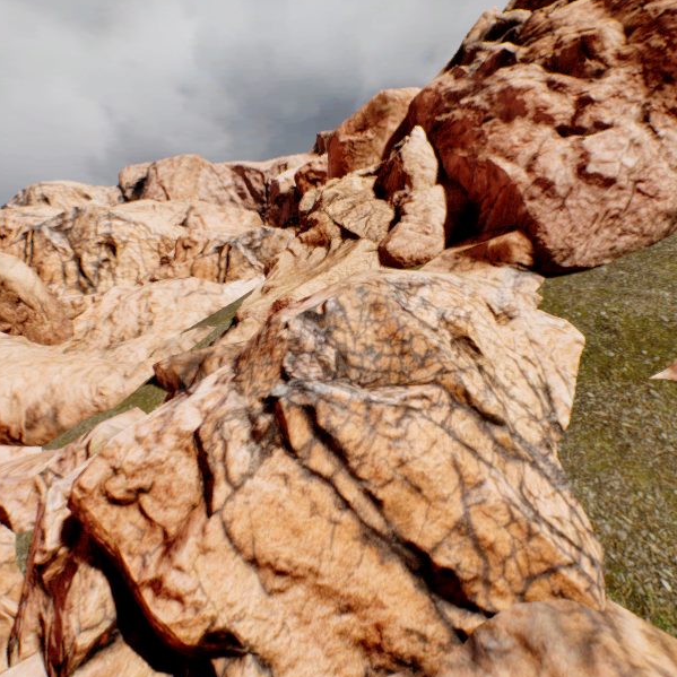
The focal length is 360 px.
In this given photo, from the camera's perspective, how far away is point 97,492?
427 centimetres

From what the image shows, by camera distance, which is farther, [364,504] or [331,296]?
[331,296]

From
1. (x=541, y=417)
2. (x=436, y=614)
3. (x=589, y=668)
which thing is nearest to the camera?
(x=589, y=668)

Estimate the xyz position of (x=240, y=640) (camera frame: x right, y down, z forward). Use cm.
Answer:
(-97, 296, 362)

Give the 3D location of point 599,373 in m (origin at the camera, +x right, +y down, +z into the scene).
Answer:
(3.94, 0.52, 5.53)

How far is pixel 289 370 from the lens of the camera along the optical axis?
4362mm

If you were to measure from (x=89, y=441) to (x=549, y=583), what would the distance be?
26.0ft

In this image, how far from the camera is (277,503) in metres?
3.85

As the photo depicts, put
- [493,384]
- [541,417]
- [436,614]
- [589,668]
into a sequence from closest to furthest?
[589,668] → [436,614] → [493,384] → [541,417]

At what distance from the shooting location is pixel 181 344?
9.44 meters

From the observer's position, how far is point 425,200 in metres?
9.32

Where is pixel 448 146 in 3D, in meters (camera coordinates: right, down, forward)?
(3.07, -5.40, 10.04)

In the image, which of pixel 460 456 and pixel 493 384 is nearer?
pixel 460 456

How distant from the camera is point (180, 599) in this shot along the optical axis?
145 inches

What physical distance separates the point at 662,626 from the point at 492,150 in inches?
342

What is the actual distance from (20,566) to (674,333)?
11430 mm

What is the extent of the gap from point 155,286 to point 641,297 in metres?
13.5

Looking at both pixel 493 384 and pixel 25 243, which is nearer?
pixel 493 384

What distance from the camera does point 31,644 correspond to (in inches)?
188

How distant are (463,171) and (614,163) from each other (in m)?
3.24

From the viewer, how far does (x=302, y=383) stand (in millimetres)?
4161

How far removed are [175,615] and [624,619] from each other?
4.45 meters

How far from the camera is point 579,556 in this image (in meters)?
3.89
